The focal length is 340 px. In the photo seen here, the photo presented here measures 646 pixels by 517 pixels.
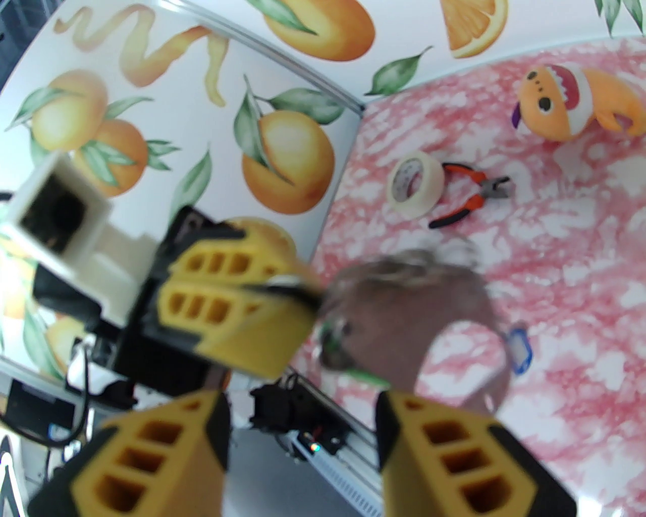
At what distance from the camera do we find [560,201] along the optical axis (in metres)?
0.336

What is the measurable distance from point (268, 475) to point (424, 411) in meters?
0.742

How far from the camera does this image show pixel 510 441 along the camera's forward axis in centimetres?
5.0

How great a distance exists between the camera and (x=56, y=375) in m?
0.613

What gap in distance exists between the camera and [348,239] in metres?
0.720

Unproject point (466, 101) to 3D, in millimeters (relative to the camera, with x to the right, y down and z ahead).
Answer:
(312, -272, 542)

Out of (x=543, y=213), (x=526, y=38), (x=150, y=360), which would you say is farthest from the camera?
(x=526, y=38)

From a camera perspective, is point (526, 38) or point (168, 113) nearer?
point (526, 38)

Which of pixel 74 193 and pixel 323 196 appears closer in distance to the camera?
pixel 74 193

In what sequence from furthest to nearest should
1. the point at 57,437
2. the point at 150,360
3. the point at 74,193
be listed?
the point at 57,437, the point at 150,360, the point at 74,193

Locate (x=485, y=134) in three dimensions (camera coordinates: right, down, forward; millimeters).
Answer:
(309, -187, 485)

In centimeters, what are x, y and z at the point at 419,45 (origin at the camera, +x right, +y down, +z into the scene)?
(25.0, -42.5, 59.1)

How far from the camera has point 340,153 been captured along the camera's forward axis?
0.934m

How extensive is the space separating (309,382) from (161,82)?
763 mm

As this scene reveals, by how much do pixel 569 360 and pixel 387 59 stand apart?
71.1cm

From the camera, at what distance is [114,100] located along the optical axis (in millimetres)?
641

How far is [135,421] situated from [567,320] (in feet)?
1.347

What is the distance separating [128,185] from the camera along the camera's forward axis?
2.245 feet

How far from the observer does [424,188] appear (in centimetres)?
51.2

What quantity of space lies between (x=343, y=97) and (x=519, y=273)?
0.723 metres

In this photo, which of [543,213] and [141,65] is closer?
[543,213]

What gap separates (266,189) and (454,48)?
0.568 meters

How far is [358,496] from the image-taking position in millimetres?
418
